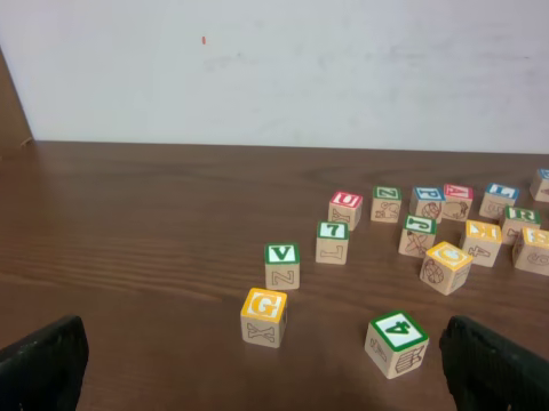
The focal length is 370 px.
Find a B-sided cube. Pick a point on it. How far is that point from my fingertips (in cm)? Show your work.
Where the fingertips would meet: pixel (257, 337), depth ≈ 9.5 cm
B-sided cube: pixel (397, 340), depth ≈ 25.3 cm
Ahead = object depth − fingertip depth = 25.3 − 9.5 = 15.8 cm
Right of the fingertips ≈ 9.4 cm
Down from the fingertips ≈ 5.9 cm
Total distance = √(ahead² + right² + down²) = √(15.8² + 9.4² + 5.9²) = 19.3 cm
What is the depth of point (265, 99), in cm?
59.4
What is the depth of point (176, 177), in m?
0.54
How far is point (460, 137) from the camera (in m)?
0.58
